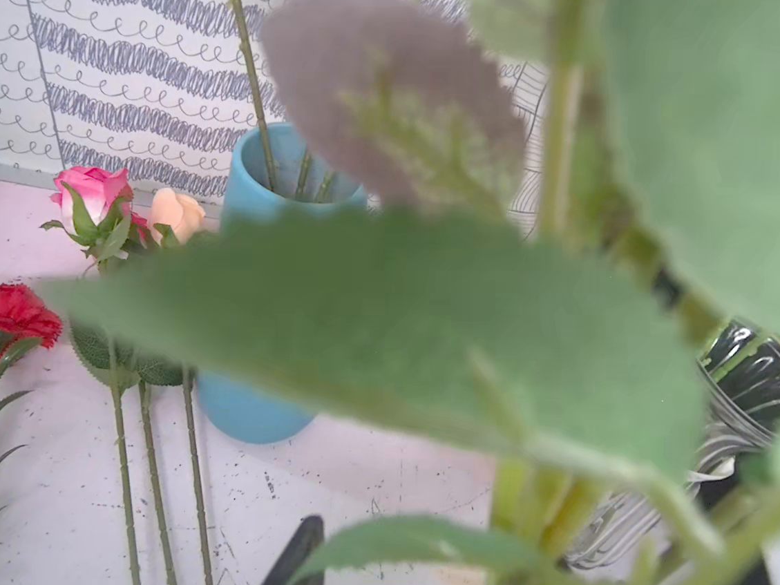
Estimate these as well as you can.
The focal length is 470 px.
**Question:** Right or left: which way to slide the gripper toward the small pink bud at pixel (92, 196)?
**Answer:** left

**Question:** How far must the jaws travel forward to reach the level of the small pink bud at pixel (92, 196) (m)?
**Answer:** 0.274 metres

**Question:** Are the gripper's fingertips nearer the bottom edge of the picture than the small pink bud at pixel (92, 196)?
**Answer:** yes

